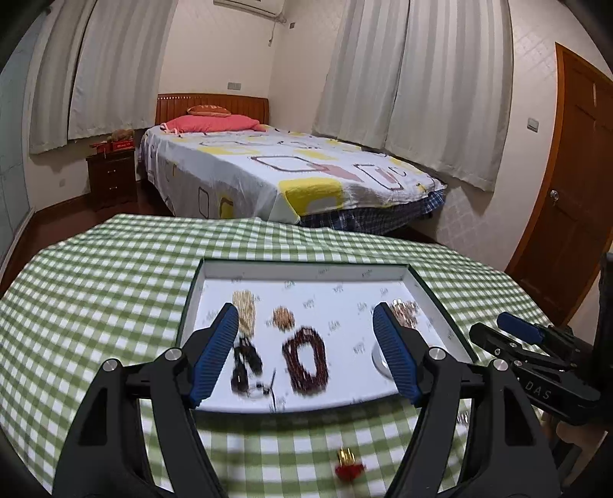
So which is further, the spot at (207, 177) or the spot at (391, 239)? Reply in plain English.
The spot at (207, 177), I'd say.
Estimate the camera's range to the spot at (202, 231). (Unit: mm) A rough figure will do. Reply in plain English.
It's roughly 424 millimetres from the lens.
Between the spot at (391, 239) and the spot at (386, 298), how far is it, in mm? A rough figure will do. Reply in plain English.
About 278 millimetres.
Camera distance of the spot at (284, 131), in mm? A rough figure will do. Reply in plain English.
About 2283 millimetres from the camera.
